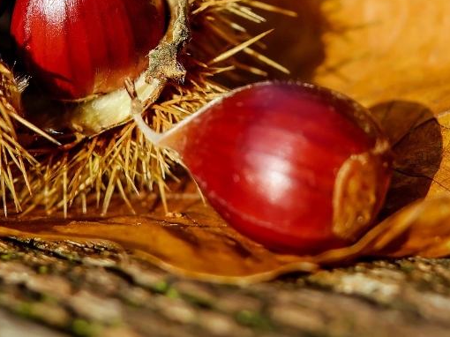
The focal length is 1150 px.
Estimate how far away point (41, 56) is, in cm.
16.4
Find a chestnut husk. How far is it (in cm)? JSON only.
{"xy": [37, 121], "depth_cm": 16.9}
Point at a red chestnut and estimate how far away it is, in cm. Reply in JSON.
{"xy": [286, 163], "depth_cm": 14.5}
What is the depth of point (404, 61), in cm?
18.8
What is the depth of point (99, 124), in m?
0.170
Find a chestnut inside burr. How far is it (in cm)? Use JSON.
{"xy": [86, 7], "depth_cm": 16.1}
